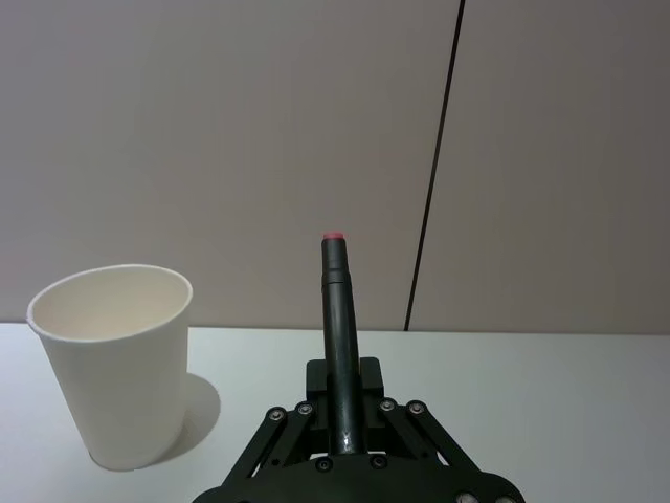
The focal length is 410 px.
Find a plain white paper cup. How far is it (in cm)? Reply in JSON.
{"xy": [116, 368], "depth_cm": 22.7}
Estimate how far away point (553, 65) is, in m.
0.33
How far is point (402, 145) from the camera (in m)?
0.36
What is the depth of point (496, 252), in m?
0.41
